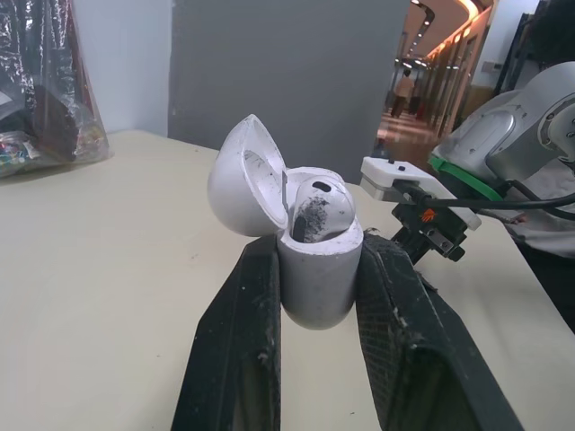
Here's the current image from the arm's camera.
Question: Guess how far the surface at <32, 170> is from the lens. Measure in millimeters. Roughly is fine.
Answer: 478 millimeters

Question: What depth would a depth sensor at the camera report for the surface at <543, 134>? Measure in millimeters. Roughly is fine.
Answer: 260 millimeters

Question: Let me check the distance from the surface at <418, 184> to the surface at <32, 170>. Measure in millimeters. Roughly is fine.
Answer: 496 millimeters

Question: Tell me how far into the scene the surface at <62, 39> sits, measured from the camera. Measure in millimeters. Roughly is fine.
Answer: 484 millimeters

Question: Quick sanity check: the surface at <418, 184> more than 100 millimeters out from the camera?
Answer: yes

